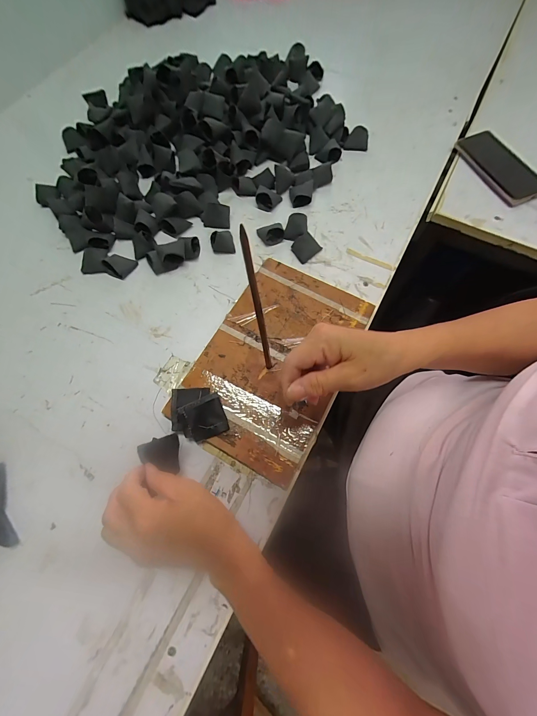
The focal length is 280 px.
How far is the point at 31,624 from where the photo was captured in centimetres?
29.0

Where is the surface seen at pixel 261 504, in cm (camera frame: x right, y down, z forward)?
(-0.8, 17.0, 32.2)

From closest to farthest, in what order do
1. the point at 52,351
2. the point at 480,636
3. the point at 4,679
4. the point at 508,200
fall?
1. the point at 480,636
2. the point at 4,679
3. the point at 52,351
4. the point at 508,200

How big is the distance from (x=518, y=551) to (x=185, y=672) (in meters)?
0.322

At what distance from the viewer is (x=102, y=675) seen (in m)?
0.273

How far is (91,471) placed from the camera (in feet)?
1.114

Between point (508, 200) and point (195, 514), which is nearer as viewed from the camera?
point (195, 514)

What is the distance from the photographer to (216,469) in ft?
1.106

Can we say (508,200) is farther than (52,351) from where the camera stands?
Yes

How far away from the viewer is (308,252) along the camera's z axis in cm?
44.4

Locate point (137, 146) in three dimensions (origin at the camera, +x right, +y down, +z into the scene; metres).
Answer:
(-0.228, -0.370, 0.486)

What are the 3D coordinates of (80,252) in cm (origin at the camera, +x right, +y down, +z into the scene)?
(-30.4, -17.0, 44.9)

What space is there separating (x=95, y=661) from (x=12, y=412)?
29.6 centimetres

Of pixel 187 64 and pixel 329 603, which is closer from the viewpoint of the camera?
pixel 187 64

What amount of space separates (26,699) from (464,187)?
2.891 ft

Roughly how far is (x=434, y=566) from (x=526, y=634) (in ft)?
0.282

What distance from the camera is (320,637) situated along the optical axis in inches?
8.72

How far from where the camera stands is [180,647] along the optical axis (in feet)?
0.919

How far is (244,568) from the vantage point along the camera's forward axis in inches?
9.00

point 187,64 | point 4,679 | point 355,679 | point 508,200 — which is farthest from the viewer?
point 187,64

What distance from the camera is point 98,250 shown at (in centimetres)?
43.3

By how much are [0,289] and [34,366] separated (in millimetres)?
151

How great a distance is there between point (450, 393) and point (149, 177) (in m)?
0.592
